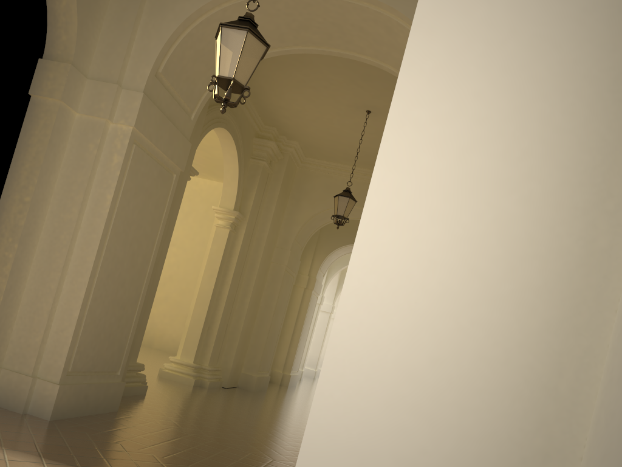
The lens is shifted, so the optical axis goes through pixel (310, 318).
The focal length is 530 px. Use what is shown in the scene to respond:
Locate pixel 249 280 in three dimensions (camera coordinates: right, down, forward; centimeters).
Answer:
(-160, -100, 1379)

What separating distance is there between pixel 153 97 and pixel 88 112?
2.62 feet

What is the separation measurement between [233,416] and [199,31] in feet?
20.3

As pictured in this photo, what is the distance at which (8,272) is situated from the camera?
5989 mm

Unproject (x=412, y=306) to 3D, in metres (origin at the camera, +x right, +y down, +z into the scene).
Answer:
(0.22, -0.03, 1.14)

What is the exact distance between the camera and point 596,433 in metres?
1.01

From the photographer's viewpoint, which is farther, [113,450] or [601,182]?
[113,450]

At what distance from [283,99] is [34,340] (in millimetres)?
7743

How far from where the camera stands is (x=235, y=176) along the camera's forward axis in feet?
41.2

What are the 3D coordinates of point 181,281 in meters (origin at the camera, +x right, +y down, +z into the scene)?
(-4.85, -1.40, 19.98)

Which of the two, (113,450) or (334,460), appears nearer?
(334,460)

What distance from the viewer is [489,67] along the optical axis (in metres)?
1.16

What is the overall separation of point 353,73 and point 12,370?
7492 mm

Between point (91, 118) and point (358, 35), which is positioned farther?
point (358, 35)

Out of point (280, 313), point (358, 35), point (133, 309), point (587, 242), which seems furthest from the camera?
point (280, 313)

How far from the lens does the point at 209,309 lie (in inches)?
506

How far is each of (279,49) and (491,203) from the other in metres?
7.37

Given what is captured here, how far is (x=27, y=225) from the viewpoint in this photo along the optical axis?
19.9 feet

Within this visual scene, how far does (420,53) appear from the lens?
119 cm

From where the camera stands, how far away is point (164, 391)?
34.2ft

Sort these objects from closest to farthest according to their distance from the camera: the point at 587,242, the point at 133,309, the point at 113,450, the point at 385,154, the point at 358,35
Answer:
1. the point at 587,242
2. the point at 385,154
3. the point at 113,450
4. the point at 358,35
5. the point at 133,309

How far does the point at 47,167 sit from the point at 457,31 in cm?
610

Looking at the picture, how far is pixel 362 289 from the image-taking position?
3.80 feet
